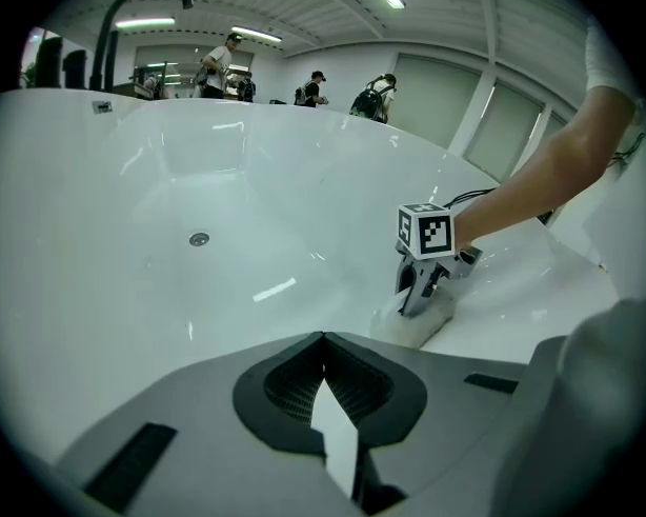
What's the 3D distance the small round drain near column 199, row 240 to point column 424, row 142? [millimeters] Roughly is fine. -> Approximately 718 millimeters.
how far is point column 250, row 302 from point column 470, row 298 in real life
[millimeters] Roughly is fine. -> Approximately 525 millimeters.
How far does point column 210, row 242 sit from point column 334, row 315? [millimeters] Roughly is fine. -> Approximately 457 millimeters.
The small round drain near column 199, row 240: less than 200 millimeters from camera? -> No.
